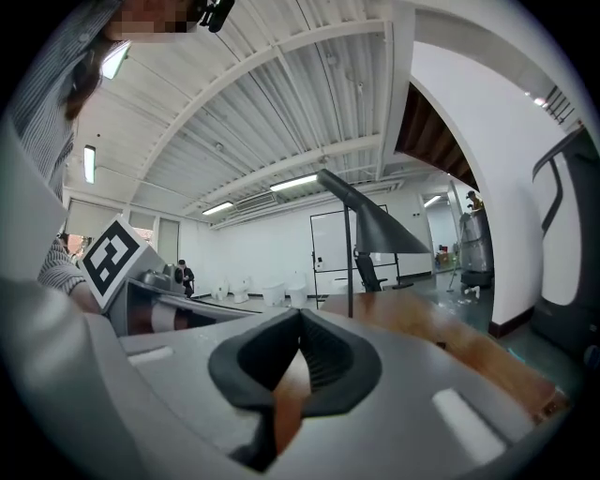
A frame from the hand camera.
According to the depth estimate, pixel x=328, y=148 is 214cm from the camera.
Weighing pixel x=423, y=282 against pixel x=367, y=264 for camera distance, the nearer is pixel x=367, y=264.
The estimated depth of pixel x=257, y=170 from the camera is 271cm.
